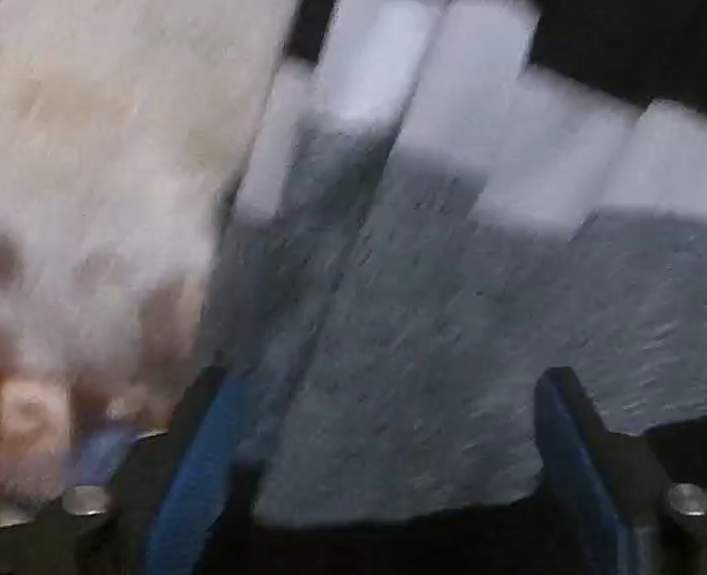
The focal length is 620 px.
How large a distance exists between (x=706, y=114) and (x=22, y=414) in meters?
0.190

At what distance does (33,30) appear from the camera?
0.261 feet

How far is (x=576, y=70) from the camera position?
0.394 ft

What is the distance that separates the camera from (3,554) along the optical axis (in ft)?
0.228

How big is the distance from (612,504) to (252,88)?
0.087 m

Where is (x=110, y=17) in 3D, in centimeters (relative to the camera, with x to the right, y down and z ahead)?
(-3.9, -4.1, 8.4)

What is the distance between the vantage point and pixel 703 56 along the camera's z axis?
0.494ft

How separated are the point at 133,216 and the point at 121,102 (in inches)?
0.71

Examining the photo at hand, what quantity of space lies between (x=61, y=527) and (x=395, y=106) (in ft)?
0.292

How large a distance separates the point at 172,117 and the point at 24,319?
41 millimetres

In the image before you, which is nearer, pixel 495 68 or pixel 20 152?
pixel 20 152

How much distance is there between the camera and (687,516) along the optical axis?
0.071 meters

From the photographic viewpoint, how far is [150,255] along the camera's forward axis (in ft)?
0.316

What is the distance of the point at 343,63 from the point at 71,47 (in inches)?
1.88

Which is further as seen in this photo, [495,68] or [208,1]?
[495,68]

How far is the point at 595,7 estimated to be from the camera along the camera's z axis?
0.378 ft

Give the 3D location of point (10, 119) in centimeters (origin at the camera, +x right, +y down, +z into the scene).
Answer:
(-5.3, -2.4, 8.1)

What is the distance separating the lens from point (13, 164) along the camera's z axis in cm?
8.3

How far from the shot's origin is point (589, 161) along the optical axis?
0.131 metres

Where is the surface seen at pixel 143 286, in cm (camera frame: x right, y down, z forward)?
(-3.4, 0.0, 9.7)
